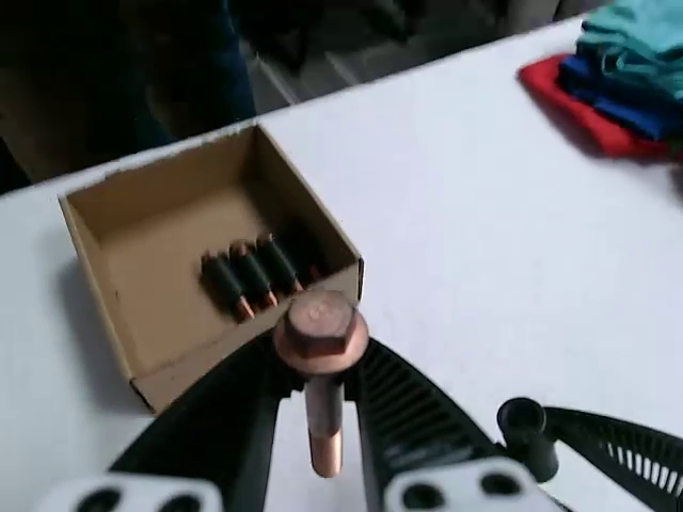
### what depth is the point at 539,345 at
Depth: 0.324m.

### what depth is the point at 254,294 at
Depth: 0.332m.

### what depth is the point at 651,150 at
Depth: 0.419m.

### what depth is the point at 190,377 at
Depth: 0.285m.

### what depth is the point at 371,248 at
Depth: 0.371m.

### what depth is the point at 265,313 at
Depth: 0.281m.

